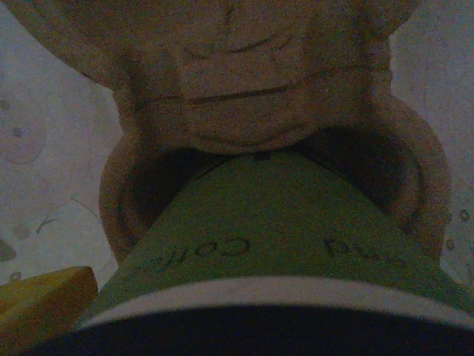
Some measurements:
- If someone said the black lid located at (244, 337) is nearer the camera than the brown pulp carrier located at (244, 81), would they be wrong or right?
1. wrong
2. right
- 2. right
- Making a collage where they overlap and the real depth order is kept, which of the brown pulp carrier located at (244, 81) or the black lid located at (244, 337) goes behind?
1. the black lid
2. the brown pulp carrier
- 2. the brown pulp carrier
